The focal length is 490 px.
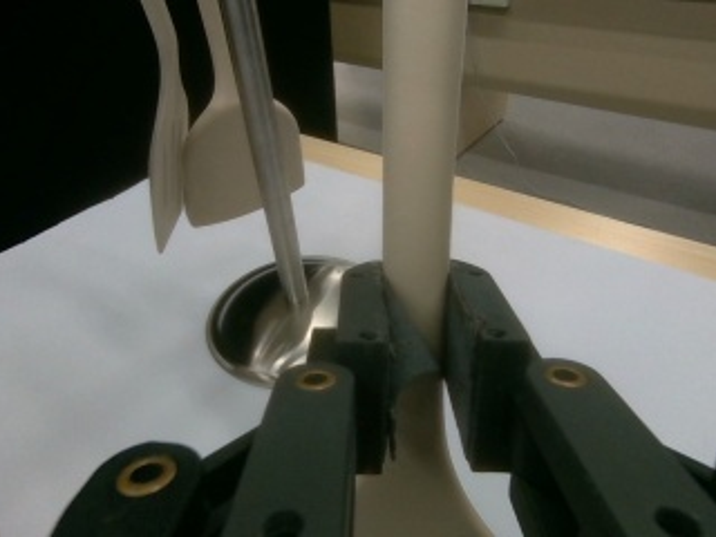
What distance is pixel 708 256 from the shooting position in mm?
440

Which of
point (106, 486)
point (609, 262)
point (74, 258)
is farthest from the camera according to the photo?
point (74, 258)

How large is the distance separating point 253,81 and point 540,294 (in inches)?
10.65

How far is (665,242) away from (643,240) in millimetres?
20

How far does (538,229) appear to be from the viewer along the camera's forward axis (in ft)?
1.518

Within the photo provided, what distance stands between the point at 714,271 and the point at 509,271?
0.187m

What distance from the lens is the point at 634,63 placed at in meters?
1.384

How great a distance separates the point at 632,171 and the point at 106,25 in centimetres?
177.1

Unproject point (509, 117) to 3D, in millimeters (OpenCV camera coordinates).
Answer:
(709, -708, 2264)

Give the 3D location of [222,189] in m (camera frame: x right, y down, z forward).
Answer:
(-0.094, -0.055, 0.341)

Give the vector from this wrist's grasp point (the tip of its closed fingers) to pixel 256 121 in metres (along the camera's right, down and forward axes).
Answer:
(-0.069, -0.093, 0.169)

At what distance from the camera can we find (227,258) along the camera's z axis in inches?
17.68

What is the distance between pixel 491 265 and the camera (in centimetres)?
42.5

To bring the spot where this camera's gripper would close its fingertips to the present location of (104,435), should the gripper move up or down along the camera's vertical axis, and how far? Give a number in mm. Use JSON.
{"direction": "down", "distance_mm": 98}

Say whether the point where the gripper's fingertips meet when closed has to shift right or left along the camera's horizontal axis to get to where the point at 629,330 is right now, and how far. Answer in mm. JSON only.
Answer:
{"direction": "right", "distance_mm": 192}

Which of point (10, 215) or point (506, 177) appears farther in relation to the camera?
point (506, 177)

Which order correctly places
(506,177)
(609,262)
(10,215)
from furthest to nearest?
1. (506,177)
2. (10,215)
3. (609,262)

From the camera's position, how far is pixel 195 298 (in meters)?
0.407

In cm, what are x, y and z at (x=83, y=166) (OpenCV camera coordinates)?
(-50.9, -18.9, 90.6)

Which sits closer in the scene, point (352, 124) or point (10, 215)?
point (10, 215)

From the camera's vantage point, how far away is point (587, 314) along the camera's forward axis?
37.2 cm

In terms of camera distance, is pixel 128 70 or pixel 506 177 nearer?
pixel 128 70

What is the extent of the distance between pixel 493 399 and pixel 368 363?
21 millimetres

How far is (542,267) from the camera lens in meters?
0.417

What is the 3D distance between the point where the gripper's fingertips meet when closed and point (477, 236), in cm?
36.4

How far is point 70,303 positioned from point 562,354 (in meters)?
0.394

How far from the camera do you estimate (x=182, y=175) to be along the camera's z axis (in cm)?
32.0
